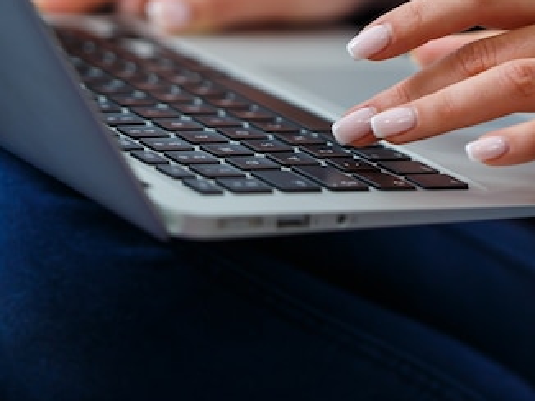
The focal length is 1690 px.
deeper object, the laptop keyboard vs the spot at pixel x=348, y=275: The spot at pixel x=348, y=275
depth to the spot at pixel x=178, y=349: 0.690 meters
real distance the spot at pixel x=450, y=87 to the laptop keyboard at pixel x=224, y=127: 0.101 meters
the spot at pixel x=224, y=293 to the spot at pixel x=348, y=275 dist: 0.133 meters
